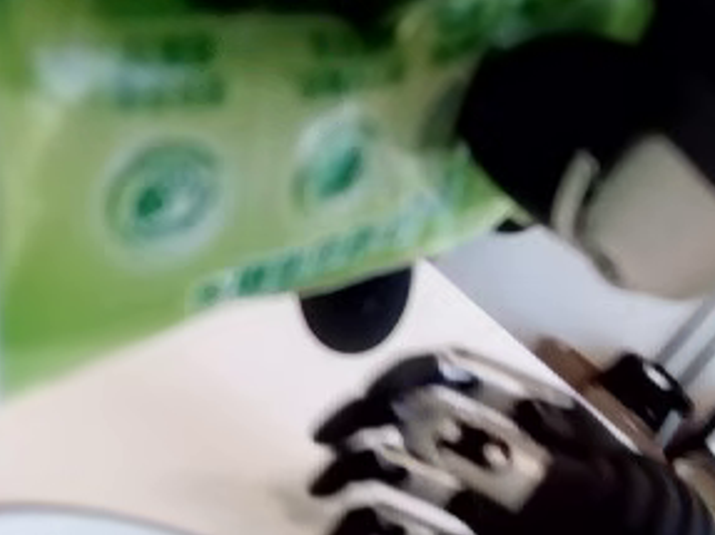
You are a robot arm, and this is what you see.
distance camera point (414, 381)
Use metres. 0.281 m
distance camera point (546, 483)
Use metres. 0.264 m
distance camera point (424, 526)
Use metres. 0.274 m
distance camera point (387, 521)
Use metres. 0.280 m
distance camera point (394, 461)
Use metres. 0.277 m
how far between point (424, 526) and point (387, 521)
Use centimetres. 1.2 cm
